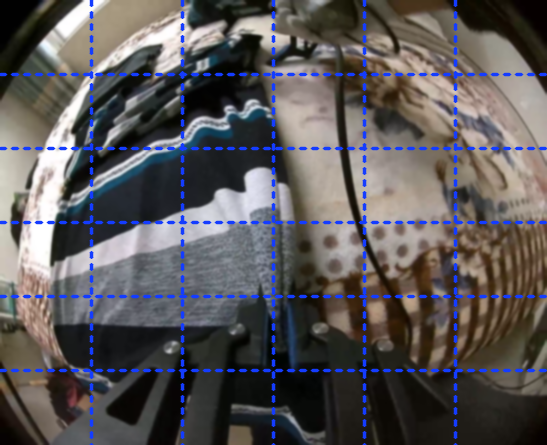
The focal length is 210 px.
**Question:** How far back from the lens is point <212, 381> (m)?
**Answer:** 0.049

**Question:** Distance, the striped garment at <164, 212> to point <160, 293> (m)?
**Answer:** 0.067

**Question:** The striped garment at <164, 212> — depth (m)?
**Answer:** 0.157

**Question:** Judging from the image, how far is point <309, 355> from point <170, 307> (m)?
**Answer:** 0.114

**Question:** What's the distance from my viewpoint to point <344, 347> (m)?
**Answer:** 0.063

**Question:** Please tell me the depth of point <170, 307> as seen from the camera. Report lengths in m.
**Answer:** 0.133

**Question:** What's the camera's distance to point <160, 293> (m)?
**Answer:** 0.136

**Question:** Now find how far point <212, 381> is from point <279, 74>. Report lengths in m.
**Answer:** 0.293

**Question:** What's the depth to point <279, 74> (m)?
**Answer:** 0.207

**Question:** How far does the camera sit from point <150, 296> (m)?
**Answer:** 0.136

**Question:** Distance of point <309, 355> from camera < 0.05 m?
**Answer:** No.

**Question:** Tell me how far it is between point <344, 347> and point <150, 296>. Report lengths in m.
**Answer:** 0.144

